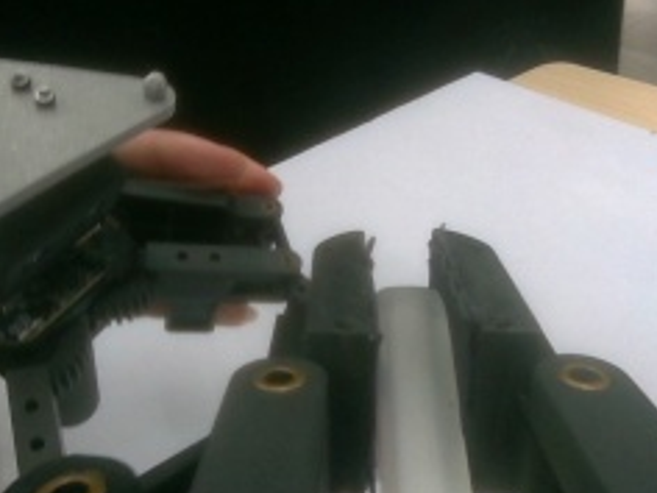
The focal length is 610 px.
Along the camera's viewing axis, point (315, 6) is 41.0in out.
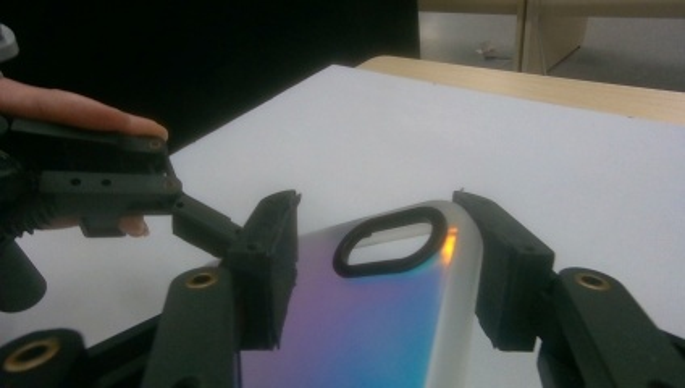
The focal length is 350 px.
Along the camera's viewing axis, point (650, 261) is 7.7in out.
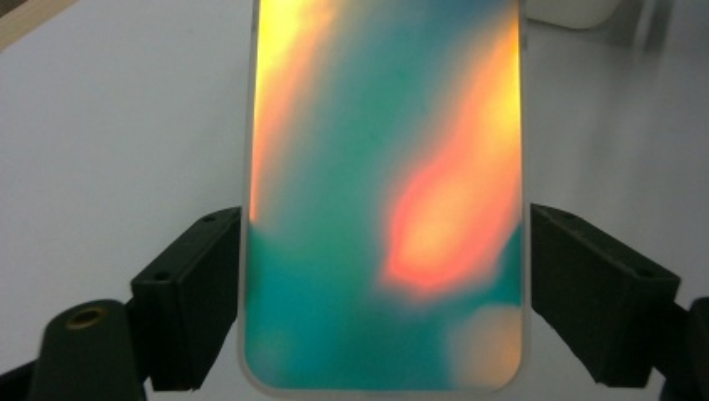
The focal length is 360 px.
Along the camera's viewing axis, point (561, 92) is 8.7in out.
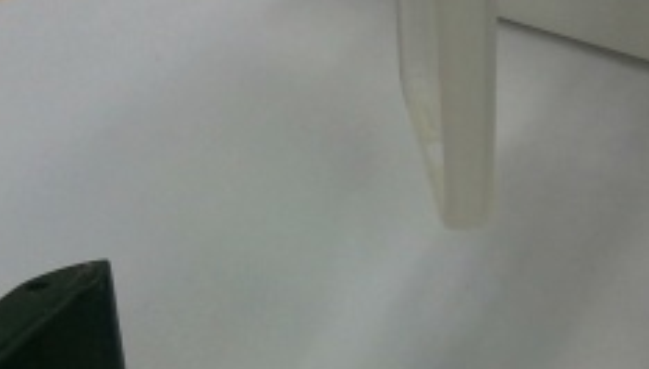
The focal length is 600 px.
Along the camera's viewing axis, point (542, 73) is 11.0in out.
